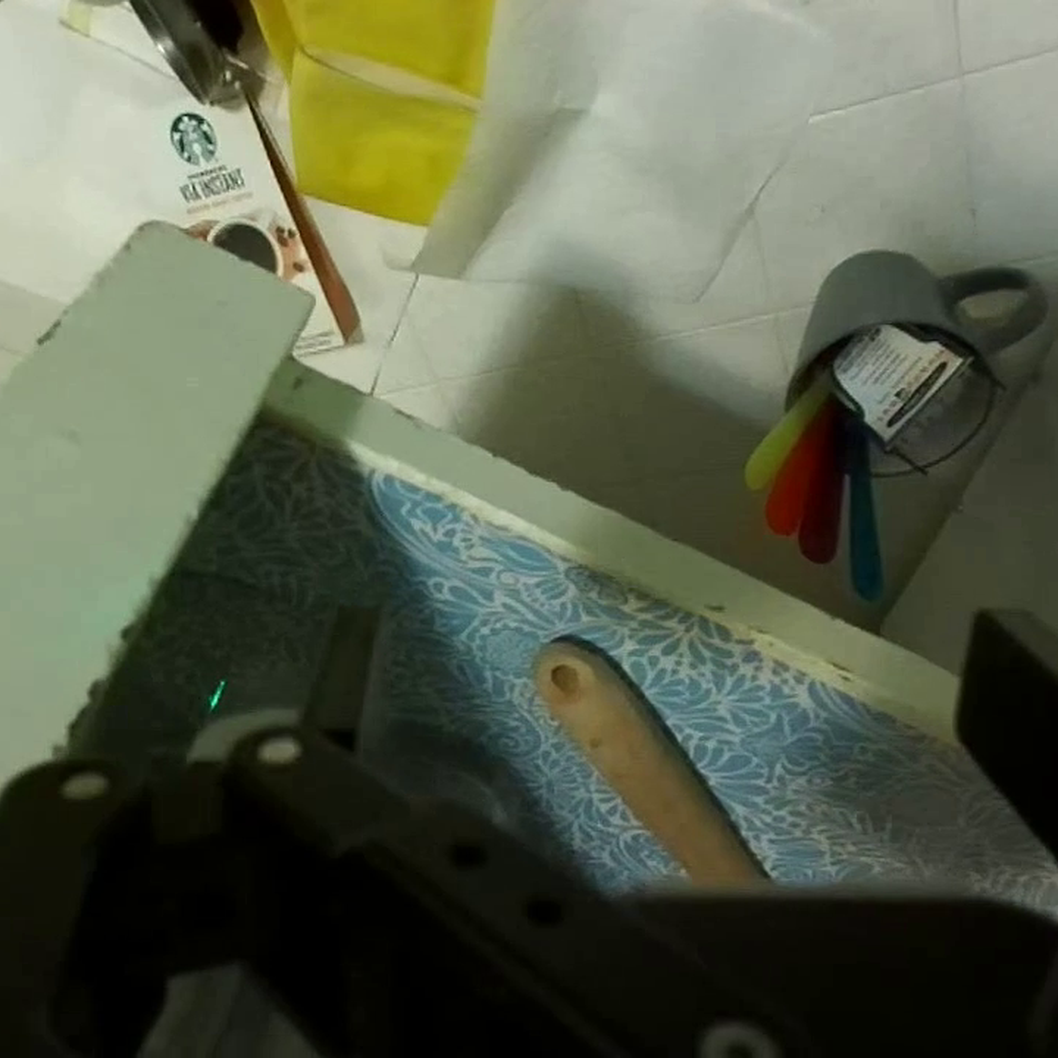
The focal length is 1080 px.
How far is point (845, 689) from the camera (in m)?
0.30
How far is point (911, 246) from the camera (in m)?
0.58
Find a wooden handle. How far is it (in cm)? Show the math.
Location: (604, 714)
Endpoints: (618, 792), (678, 745)
Apparent size = sqrt((678 - 618)**2 + (792 - 745)**2) = 76 px
Real size ~ 2.3 cm
Distance from the camera = focal length * real size / apparent size = 1080 * 2.3 / 76 = 32.7 cm
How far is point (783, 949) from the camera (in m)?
0.09
